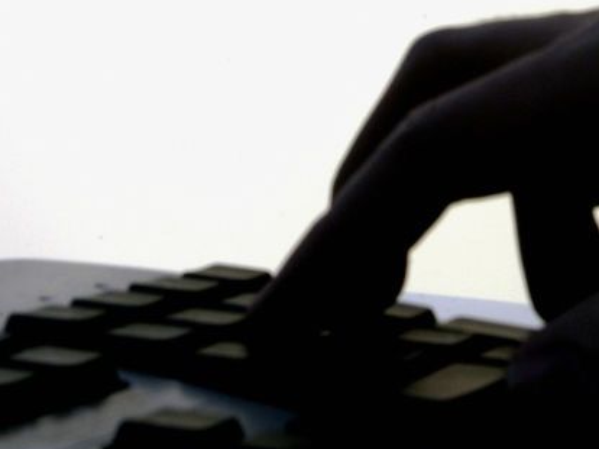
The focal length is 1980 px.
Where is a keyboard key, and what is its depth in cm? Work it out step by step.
Pixel: (171, 435)
Edges: (104, 448), (242, 425)
Size in the image = √((242 - 104)² + (448 - 425)²) = 140 px
Real size ≈ 1.9 cm
Distance from the camera = focal length · real size / size in the image = 1980 · 1.9 / 140 = 26.9 cm
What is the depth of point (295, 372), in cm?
30.4
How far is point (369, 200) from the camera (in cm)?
31.7
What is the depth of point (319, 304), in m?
0.324
